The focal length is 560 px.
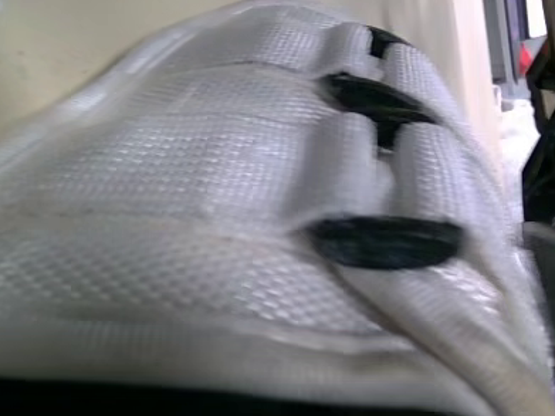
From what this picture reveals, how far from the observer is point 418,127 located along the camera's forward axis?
75mm

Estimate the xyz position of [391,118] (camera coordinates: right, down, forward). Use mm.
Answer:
(16, -13, 77)

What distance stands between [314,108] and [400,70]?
0.077 ft

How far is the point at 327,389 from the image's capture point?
2.38 inches

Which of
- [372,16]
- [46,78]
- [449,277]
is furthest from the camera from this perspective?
[372,16]

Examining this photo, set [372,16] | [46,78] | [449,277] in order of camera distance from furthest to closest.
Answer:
[372,16] > [46,78] > [449,277]

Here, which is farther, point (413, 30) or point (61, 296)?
point (413, 30)

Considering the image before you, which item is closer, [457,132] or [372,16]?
[457,132]

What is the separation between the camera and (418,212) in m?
0.063

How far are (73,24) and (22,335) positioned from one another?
6.6 cm

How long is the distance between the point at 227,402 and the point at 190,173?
2.8 cm

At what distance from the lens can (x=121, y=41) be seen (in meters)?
0.122

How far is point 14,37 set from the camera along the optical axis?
10.0cm

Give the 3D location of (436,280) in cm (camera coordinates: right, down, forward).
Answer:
(1.7, 0.8, 5.9)

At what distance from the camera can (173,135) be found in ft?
0.256

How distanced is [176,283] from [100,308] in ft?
0.033

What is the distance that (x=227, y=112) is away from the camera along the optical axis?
3.14 inches

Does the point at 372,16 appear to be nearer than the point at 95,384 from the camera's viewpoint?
No

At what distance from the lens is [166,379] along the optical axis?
0.062m

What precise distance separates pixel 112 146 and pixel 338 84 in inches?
1.37

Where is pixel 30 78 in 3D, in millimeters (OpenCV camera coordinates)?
(-43, -23, 103)

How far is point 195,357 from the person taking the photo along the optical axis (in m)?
0.064
